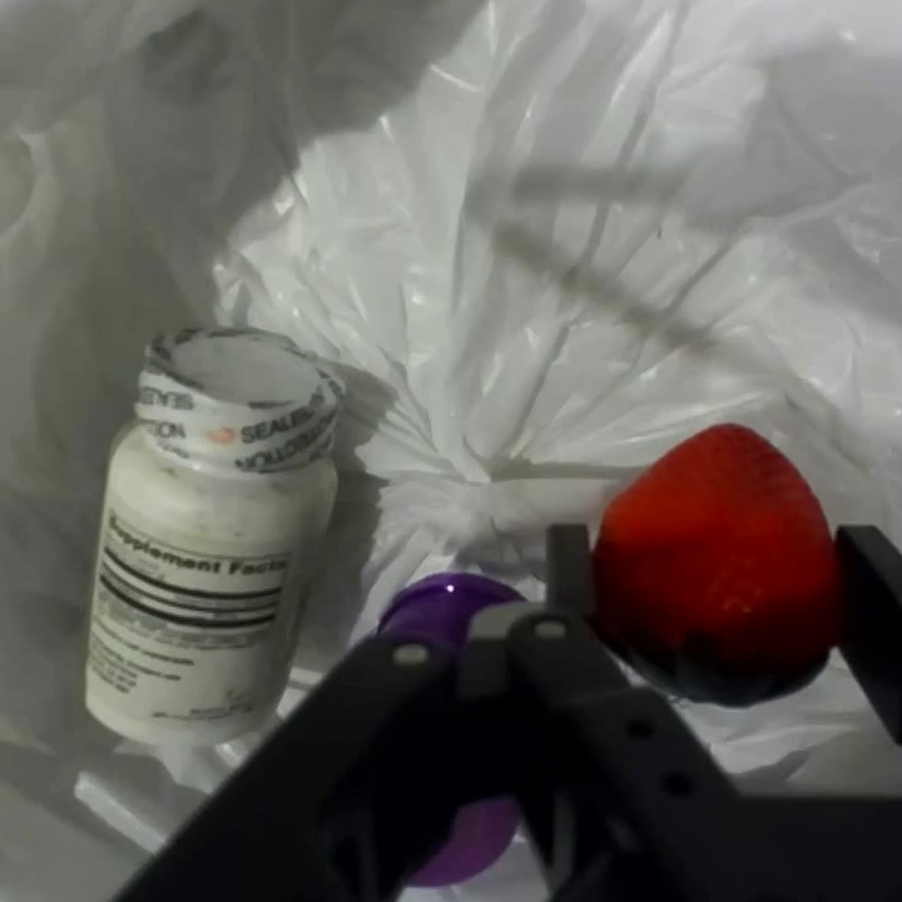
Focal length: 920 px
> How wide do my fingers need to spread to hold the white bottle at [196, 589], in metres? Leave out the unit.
0.043
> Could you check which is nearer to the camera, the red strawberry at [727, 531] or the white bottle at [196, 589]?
red strawberry
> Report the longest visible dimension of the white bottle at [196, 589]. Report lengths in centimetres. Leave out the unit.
9.1
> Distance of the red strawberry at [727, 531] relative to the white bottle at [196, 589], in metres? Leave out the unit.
0.104
